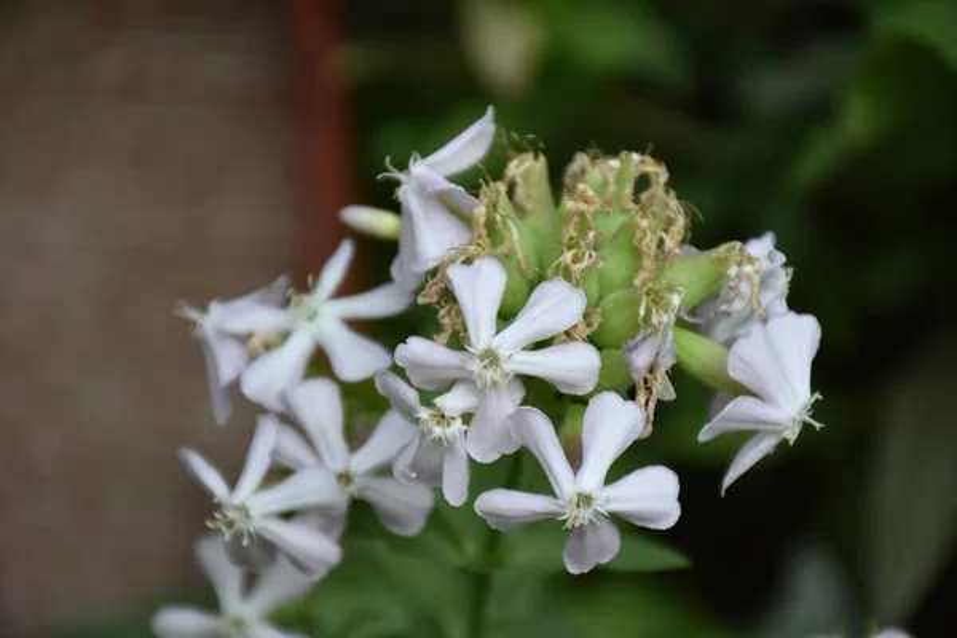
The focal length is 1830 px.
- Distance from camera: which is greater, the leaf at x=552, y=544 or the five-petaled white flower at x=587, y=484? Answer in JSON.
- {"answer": "leaf"}
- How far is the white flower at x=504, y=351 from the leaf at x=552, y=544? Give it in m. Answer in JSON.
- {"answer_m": 0.049}
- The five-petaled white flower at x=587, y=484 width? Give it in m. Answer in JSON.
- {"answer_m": 0.026}
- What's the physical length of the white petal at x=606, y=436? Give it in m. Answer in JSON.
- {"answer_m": 0.013}
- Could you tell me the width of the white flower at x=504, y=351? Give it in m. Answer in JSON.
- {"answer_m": 0.024}
